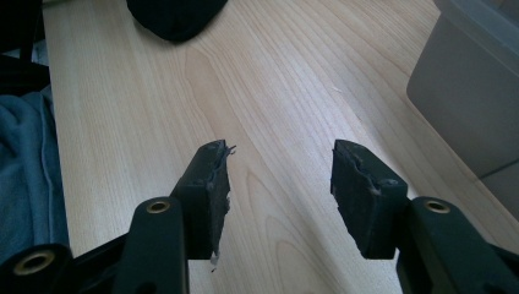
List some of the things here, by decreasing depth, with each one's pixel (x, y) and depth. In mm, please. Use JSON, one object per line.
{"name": "blue towel", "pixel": [32, 210], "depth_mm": 196}
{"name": "gray plastic bin", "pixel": [464, 81], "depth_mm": 125}

